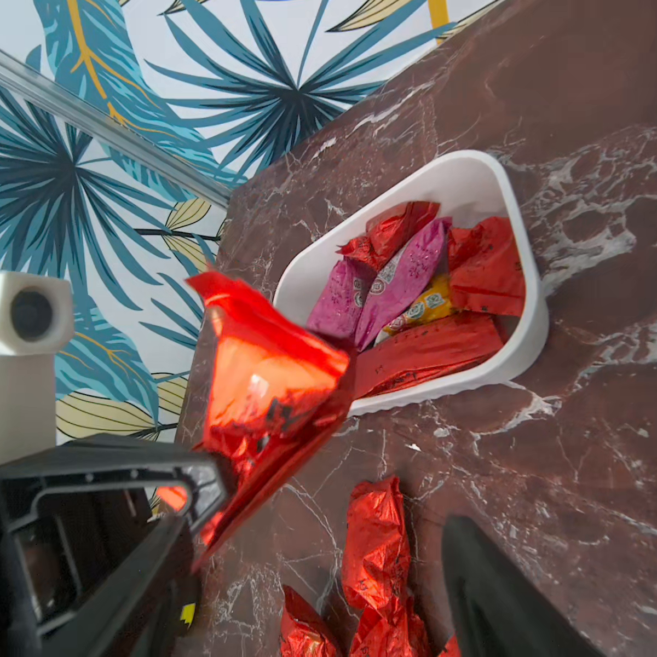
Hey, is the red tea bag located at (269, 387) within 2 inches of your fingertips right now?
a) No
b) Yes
b
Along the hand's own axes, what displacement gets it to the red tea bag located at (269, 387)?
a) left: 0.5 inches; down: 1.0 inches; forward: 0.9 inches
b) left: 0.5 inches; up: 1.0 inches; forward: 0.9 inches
b
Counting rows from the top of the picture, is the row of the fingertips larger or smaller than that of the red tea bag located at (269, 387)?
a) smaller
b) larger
b
